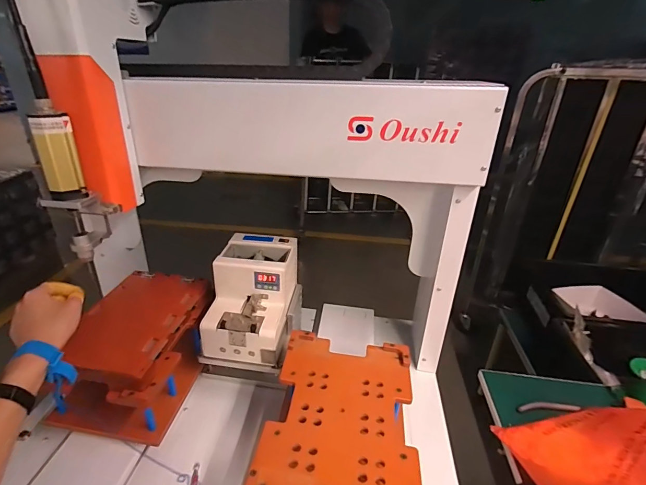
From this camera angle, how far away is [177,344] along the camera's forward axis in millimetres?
610

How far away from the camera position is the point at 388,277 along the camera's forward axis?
7.983 feet

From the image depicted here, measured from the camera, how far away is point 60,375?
1.389 feet

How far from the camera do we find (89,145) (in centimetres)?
50.2

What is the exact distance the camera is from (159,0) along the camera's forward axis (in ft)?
1.871

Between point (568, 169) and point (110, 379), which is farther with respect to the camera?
point (568, 169)

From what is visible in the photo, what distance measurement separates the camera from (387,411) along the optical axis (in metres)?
0.501

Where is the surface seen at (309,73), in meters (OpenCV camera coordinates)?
(-0.022, -0.263, 0.572)

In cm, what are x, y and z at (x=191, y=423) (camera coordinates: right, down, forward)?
(-22.3, 30.7, 60.2)

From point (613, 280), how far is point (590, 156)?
52.0 cm

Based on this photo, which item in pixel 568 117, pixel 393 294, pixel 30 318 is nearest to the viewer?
pixel 30 318

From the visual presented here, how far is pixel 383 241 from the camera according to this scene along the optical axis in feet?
7.983

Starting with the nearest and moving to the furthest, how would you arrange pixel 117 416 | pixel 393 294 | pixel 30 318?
pixel 30 318, pixel 117 416, pixel 393 294

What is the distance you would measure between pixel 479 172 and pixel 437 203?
0.108 meters

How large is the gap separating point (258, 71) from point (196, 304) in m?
0.407

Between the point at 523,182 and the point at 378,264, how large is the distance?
1002mm

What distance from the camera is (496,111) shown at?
1.685 feet

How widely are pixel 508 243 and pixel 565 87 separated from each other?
66.5 cm

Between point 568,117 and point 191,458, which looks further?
point 568,117

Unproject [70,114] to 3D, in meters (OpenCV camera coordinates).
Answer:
(-0.343, -0.173, 0.470)

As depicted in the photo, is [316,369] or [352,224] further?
[352,224]

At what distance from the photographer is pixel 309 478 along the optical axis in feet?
1.360

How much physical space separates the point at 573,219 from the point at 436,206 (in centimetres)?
126.7
